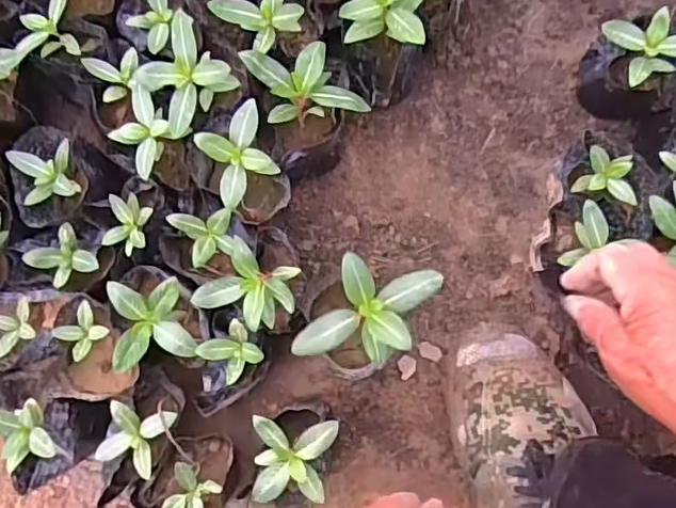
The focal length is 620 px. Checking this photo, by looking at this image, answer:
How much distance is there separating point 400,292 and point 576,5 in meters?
0.347

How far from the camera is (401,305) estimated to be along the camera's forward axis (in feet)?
1.387

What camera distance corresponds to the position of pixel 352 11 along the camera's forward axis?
460 mm

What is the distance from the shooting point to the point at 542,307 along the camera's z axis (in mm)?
529

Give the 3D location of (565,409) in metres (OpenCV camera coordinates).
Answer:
(0.177, 0.120, 0.484)

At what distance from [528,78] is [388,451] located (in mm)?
351

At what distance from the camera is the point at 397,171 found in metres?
0.549

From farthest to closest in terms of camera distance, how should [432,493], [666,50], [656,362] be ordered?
[432,493]
[666,50]
[656,362]

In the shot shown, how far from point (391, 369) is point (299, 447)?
0.400 feet

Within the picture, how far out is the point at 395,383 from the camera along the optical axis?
53.0 centimetres

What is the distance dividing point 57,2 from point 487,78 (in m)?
0.371

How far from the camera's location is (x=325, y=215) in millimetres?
552

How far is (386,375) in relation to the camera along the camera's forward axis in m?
0.531

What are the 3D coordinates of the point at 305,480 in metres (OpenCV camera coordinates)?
(-0.023, 0.158, 0.435)

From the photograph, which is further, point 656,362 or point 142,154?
point 142,154

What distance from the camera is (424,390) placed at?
0.529m

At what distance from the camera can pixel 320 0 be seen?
515 mm

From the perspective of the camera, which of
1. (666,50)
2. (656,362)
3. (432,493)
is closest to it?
(656,362)

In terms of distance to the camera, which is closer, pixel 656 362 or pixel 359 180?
pixel 656 362

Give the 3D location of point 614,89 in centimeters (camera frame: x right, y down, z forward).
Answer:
(21.7, -12.9, 48.8)

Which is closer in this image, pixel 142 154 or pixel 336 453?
pixel 142 154

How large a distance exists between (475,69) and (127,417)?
41.9 centimetres

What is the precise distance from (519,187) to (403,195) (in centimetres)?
10.2
